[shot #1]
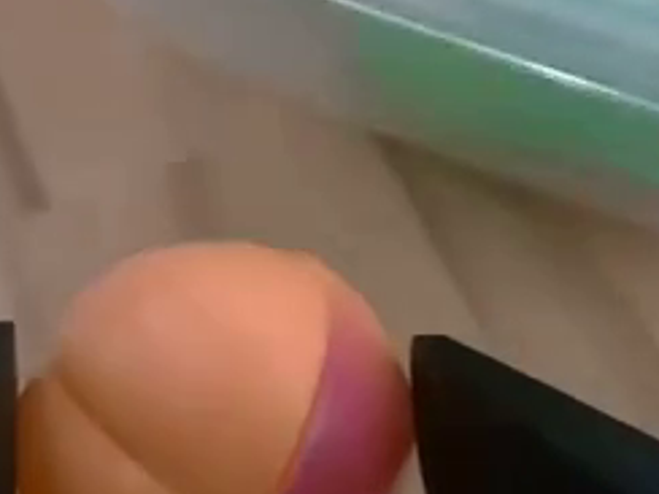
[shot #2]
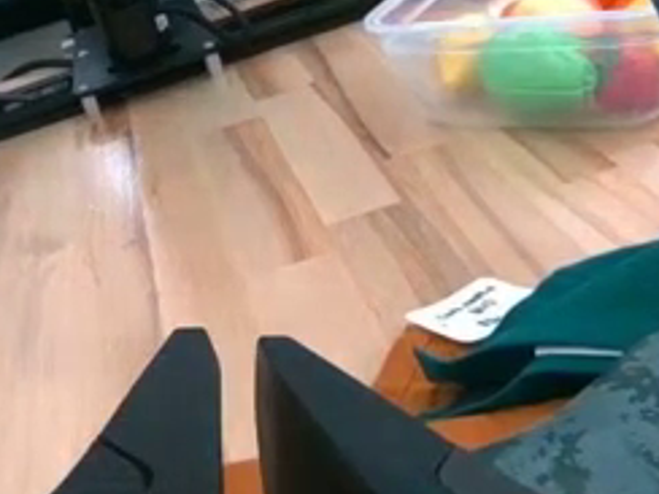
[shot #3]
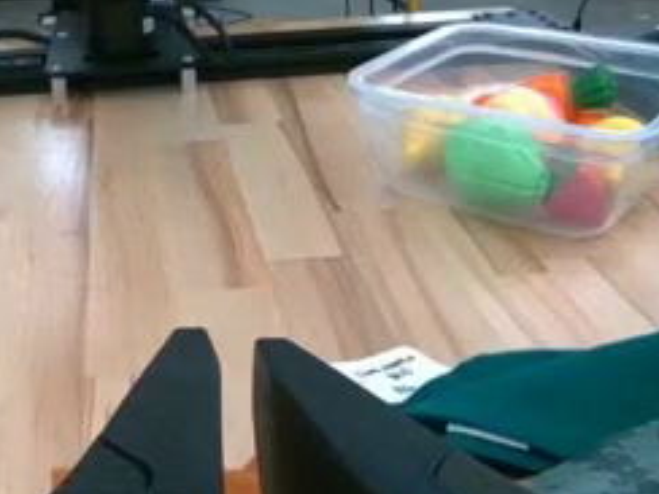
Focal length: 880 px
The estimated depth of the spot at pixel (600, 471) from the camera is 10.7 cm.
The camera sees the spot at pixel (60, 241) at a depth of 47.7 cm.
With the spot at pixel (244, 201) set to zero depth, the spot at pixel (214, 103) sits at 15.1 cm.
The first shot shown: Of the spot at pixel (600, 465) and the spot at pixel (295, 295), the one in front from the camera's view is the spot at pixel (600, 465).
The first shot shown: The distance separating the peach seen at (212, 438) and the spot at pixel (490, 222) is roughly 8.3 cm.
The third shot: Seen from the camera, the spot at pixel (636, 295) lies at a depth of 45.4 cm.
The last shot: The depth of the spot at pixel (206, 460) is 7.2 cm.
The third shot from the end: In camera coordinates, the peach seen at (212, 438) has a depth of 9.3 cm.
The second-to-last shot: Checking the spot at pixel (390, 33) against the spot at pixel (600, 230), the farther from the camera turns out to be the spot at pixel (390, 33).
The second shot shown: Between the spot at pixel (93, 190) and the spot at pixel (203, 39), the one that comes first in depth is the spot at pixel (93, 190).
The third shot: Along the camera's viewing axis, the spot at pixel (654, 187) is 56.3 cm out.
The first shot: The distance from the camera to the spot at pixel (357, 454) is 9.9 cm.
